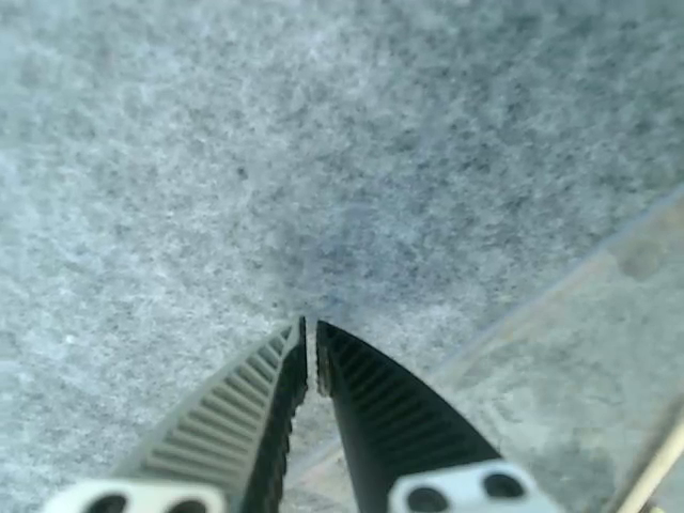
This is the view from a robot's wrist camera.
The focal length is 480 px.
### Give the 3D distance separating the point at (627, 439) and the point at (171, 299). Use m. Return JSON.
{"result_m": 0.161}

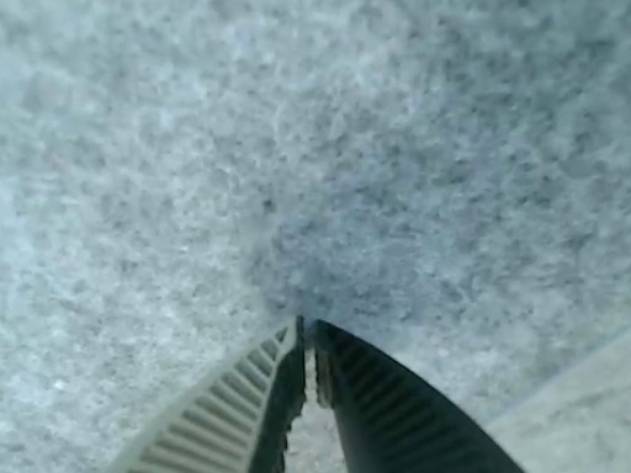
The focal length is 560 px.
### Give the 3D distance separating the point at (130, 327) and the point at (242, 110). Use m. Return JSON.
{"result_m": 0.053}

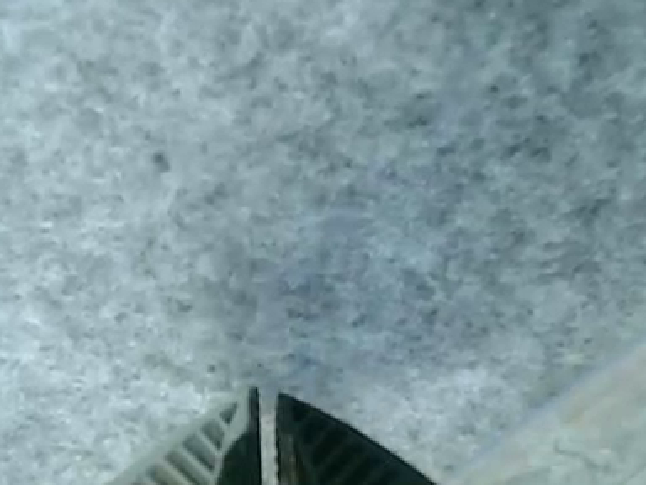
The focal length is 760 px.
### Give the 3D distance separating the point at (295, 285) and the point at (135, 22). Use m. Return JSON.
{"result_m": 0.043}

